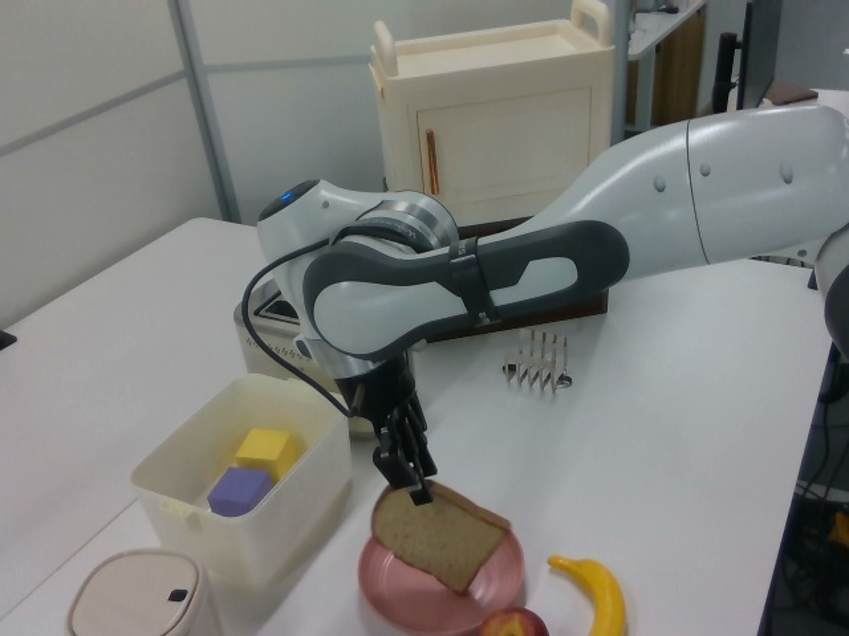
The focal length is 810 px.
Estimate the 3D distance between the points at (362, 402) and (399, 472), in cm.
8.0
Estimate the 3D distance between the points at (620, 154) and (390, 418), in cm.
35.4
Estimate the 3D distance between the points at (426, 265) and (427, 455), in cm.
34.4
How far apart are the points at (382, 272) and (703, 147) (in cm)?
24.6
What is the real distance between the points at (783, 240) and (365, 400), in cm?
40.6
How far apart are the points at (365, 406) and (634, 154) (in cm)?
36.0
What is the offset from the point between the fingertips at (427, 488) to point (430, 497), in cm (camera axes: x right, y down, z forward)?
0.3, 0.4, -2.8
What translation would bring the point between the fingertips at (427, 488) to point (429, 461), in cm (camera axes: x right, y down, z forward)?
0.1, -2.8, 0.8
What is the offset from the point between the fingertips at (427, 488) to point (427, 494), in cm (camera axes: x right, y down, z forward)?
0.0, 0.1, -2.9
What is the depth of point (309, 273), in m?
0.640
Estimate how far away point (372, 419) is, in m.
0.802
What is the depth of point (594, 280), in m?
0.582
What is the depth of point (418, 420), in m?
0.866
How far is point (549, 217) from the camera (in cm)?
58.5
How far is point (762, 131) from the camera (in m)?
0.552
